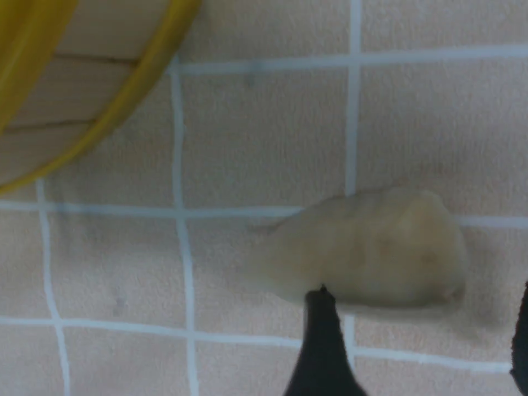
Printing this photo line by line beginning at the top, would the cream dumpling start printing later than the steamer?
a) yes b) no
a

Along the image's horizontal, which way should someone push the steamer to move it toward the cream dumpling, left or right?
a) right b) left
a

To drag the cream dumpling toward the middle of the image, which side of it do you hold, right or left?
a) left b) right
a

